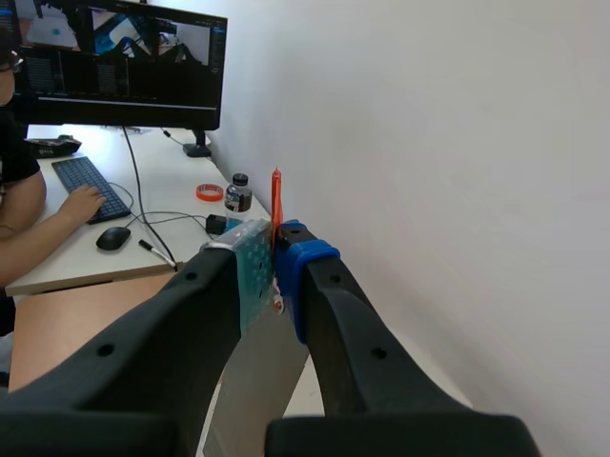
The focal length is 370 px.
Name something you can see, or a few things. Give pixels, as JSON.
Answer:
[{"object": "orange handle", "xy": [277, 204]}]

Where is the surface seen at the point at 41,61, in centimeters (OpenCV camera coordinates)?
(-75.3, -46.3, 103.0)

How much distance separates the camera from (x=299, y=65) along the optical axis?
102.2 centimetres

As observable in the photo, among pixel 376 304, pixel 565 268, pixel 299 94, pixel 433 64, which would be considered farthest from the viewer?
pixel 299 94

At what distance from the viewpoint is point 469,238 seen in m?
0.650

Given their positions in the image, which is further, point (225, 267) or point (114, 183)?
point (114, 183)

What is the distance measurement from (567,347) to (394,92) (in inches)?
21.11

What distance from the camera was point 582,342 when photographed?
516mm

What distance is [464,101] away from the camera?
2.051 ft

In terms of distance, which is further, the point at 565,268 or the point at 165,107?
the point at 165,107

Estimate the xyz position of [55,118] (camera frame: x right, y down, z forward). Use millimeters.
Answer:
(-775, -329, 1122)

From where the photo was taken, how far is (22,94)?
1.053 metres

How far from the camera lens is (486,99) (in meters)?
0.592

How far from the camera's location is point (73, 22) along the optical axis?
101.4 centimetres

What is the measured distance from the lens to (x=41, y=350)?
2.274 feet

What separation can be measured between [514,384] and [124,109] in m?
1.279

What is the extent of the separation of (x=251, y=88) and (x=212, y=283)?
1311 millimetres

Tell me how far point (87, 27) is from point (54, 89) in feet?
0.671
